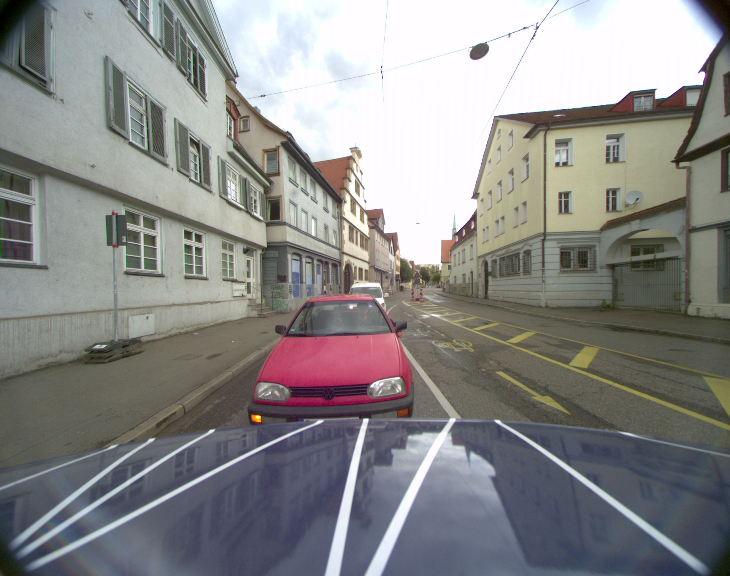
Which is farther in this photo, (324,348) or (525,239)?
(525,239)

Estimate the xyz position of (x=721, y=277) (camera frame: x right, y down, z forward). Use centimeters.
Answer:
(1327, -50, 959)

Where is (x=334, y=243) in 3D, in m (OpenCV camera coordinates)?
(-2.81, -4.12, 22.27)

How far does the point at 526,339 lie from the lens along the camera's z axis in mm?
7538

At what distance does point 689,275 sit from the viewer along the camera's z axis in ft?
34.5

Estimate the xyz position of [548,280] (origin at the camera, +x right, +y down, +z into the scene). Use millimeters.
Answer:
(11040, -623, 15523)

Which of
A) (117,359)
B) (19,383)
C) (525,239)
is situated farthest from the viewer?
(525,239)

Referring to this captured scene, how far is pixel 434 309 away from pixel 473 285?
14225 mm

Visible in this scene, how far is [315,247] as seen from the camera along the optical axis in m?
18.2

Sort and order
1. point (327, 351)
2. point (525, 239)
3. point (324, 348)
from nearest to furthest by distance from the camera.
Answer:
point (327, 351) → point (324, 348) → point (525, 239)

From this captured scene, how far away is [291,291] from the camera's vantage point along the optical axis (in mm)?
14545

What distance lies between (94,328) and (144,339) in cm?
126

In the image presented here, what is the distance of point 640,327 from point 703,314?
10.6ft

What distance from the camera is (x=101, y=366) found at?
4.81 meters

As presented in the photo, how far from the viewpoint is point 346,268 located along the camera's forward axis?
26.1 meters

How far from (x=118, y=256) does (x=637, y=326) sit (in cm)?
1613

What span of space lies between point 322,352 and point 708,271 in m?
15.5

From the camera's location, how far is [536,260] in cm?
1624

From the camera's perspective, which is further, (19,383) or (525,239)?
(525,239)

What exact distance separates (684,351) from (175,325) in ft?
44.4

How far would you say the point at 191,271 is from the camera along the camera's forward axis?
860 centimetres

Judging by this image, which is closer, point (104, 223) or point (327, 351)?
point (327, 351)

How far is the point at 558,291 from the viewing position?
608 inches
